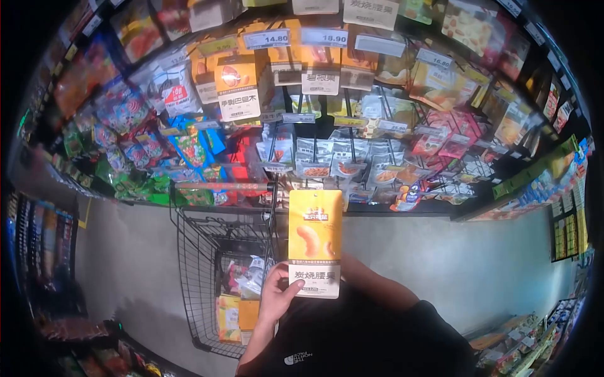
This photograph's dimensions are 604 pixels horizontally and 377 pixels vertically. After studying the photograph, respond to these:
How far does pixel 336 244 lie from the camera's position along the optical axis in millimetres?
395

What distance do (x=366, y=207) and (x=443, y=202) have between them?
2.304 feet

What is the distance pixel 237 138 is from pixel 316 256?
76.8 cm

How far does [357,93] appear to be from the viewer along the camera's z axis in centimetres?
66.1

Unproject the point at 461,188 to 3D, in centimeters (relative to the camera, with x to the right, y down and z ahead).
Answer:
(112.2, -8.1, 103.3)

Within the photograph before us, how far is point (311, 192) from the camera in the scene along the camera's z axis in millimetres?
404

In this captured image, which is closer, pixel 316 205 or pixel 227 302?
pixel 316 205

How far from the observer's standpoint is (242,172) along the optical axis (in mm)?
936

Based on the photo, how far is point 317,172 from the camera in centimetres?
100.1

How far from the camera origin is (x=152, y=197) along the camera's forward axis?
3.826 feet

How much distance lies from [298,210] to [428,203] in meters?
1.351

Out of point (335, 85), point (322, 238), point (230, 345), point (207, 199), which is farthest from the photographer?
point (207, 199)

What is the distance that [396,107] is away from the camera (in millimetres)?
645

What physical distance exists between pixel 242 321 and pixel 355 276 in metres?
0.612

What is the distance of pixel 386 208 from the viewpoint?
4.381 feet

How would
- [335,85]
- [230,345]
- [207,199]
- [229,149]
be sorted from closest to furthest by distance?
[335,85], [230,345], [229,149], [207,199]

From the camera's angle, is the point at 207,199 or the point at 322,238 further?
the point at 207,199

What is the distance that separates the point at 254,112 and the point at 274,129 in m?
0.442

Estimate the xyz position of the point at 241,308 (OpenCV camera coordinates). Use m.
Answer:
(-0.274, 0.488, 0.744)

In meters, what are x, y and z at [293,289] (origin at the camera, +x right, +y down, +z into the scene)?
(-0.020, 0.189, 0.381)

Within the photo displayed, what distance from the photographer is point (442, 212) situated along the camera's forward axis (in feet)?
4.377

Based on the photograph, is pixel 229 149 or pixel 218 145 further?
pixel 229 149

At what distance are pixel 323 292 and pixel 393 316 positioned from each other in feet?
0.553
